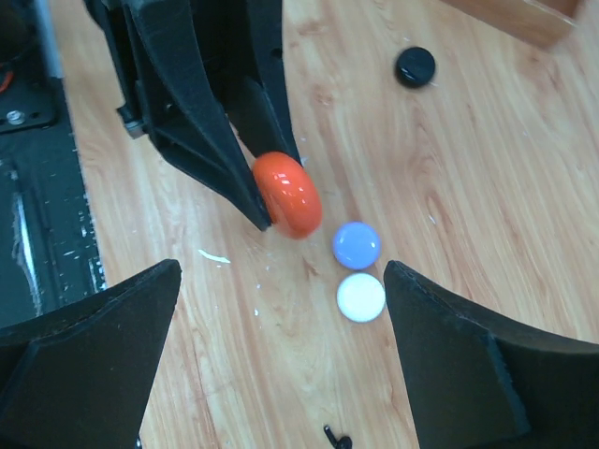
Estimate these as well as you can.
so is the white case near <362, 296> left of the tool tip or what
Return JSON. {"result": false}
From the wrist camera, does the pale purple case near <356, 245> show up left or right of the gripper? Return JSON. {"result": "right"}
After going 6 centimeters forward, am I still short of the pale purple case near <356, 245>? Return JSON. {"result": true}
